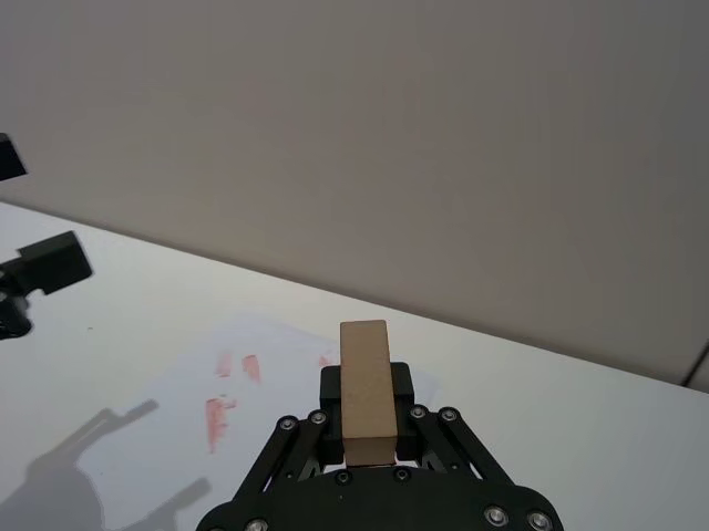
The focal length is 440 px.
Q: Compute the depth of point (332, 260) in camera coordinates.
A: approximately 44.3 cm
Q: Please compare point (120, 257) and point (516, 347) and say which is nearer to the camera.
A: point (516, 347)
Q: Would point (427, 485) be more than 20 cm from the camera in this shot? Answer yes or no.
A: no
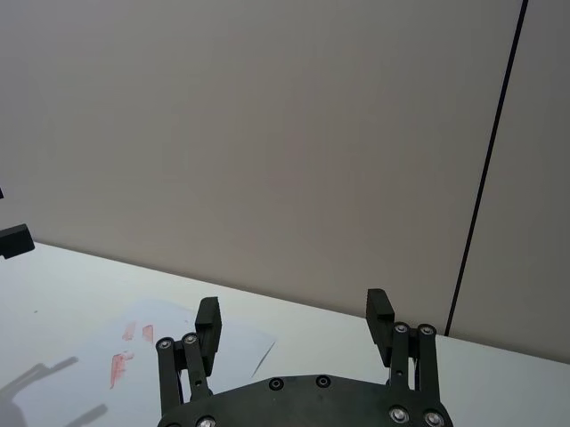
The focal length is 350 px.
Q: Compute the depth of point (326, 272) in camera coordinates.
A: approximately 45.9 cm
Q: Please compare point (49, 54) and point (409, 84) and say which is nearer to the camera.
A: point (409, 84)
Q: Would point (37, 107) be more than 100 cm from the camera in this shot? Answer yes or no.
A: no
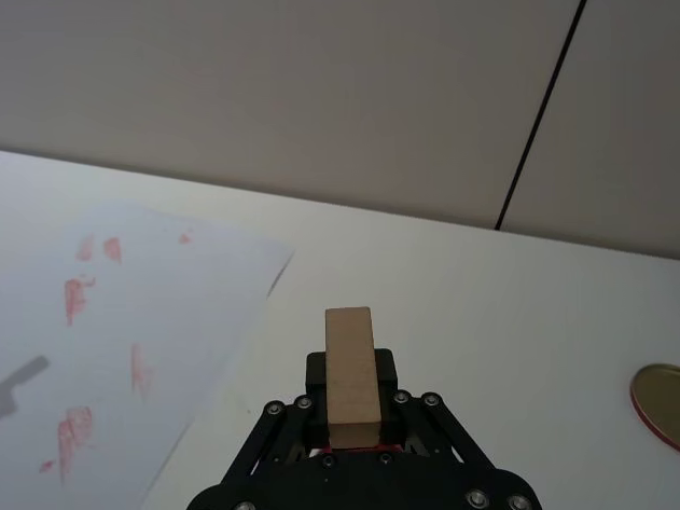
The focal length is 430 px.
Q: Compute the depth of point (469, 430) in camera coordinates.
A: approximately 26.6 cm
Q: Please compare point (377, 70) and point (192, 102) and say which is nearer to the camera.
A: point (377, 70)
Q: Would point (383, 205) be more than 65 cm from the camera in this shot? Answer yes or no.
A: no
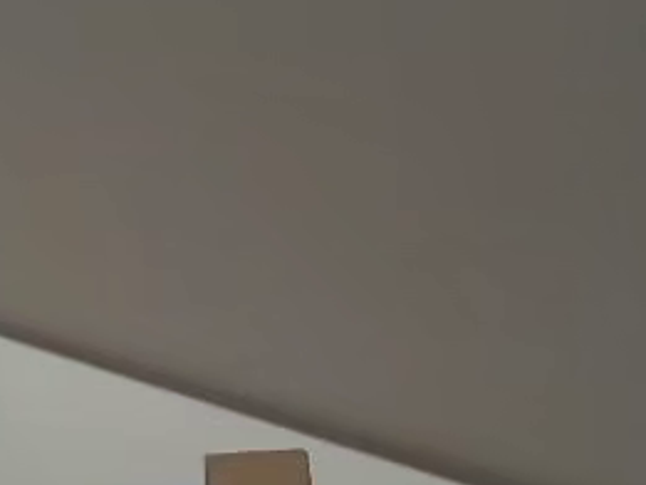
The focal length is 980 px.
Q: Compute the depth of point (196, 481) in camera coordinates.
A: approximately 38.0 cm
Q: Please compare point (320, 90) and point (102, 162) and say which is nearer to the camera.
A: point (320, 90)
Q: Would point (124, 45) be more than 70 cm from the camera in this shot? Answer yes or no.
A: no
